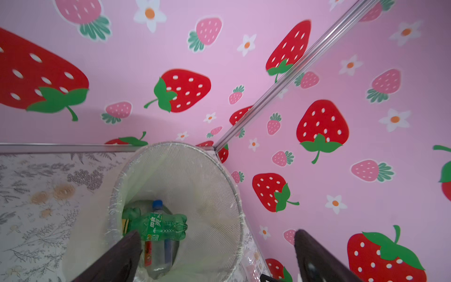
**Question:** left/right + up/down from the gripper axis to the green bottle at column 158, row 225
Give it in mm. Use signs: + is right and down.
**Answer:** -140, 226

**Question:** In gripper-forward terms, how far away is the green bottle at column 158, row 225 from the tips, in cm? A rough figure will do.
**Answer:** 18

